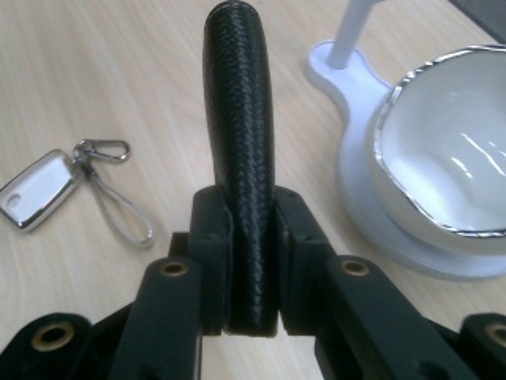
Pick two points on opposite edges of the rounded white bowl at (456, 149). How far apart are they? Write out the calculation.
Actual size ≈ 13.0 cm
Edge pixels: (456, 51), (456, 250)
Size in the image = 250 - 51 = 199 px
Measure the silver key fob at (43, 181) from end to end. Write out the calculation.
Actual size ≈ 6.7 cm
Edge pixels: (7, 218), (69, 156)
Size in the image = √((69 - 7)² + (218 - 156)²) = 88 px
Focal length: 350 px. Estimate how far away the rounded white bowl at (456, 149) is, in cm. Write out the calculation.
Distance from the camera = focal length × actual size / size in the image = 350 × 13.0 / 199 = 22.9 cm
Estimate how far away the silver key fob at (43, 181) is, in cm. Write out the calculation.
Distance from the camera = focal length × actual size / size in the image = 350 × 6.7 / 88 = 26.6 cm
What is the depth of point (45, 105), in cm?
32.3
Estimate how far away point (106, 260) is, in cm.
26.1
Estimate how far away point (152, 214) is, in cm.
27.8
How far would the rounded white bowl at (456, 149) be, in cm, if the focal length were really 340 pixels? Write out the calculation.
Distance from the camera = focal length × actual size / size in the image = 340 × 13.0 / 199 = 22.2 cm
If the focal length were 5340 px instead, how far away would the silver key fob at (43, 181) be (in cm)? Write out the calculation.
Distance from the camera = focal length × actual size / size in the image = 5340 × 6.7 / 88 = 406.6 cm
